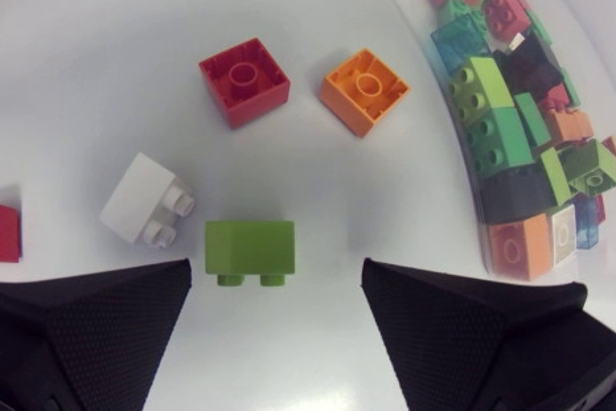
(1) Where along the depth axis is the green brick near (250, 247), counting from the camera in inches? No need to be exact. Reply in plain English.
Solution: Its depth is about 4 inches.
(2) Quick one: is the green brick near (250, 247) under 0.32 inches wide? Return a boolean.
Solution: false
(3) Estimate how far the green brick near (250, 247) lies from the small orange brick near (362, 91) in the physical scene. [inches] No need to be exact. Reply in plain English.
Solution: Approximately 3 inches.
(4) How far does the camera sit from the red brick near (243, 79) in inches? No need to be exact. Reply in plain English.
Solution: That's 5 inches.
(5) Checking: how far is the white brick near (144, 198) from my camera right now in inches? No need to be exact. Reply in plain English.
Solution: Around 4 inches.
